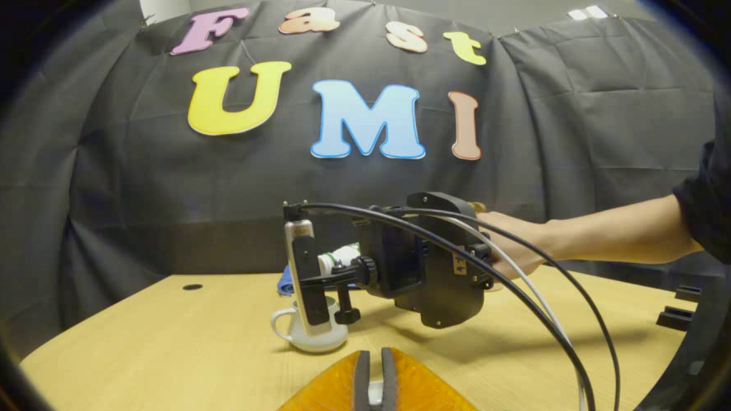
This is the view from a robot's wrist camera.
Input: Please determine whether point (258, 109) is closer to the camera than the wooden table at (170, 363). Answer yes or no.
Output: no
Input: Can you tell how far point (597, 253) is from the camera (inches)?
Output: I'd say 9 inches.
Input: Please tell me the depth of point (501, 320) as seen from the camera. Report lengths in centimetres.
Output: Its depth is about 38 centimetres.
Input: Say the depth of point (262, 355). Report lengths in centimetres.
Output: Somewhere near 30 centimetres.
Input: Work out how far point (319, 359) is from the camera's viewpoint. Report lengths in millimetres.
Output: Approximately 295 millimetres.
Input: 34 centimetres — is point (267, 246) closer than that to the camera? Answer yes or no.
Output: no
